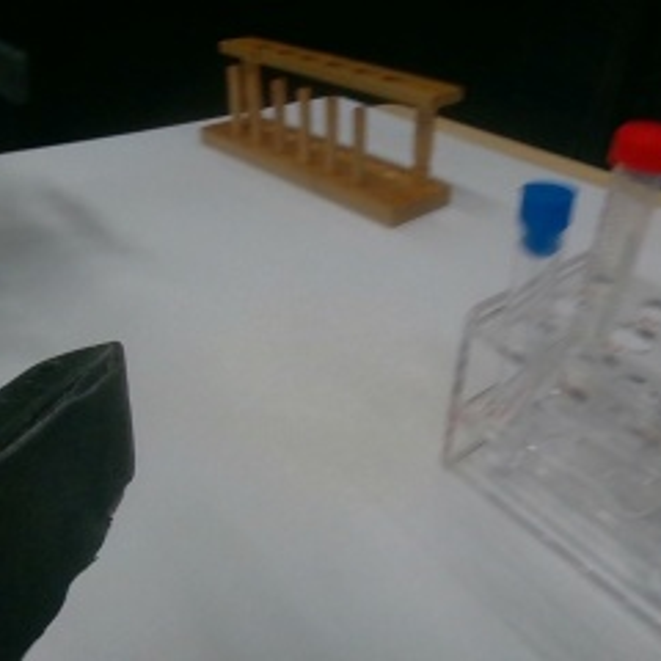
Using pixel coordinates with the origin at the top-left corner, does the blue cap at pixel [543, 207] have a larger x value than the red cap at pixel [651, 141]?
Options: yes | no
no

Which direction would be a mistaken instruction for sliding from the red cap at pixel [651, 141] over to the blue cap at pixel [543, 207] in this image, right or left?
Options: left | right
right

